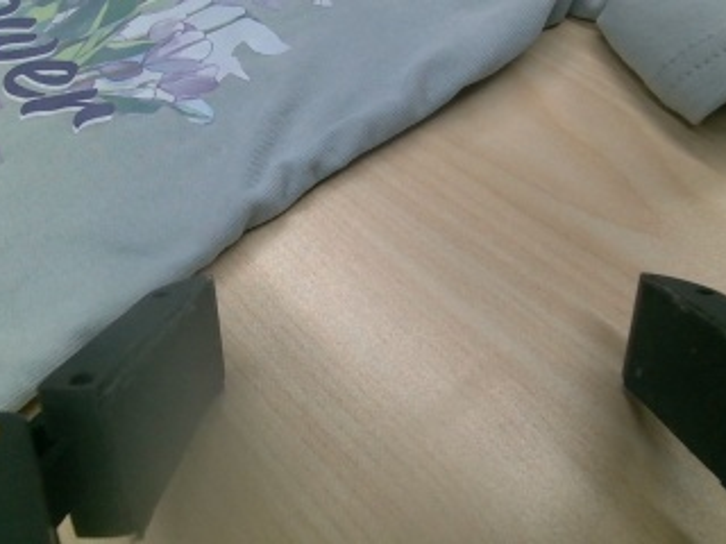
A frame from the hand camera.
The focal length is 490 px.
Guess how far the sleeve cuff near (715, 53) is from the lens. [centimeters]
11.7
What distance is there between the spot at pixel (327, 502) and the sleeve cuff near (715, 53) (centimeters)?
13.6
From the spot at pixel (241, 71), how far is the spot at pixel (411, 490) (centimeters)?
12.0
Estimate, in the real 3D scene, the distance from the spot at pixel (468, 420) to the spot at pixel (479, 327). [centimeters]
2.0
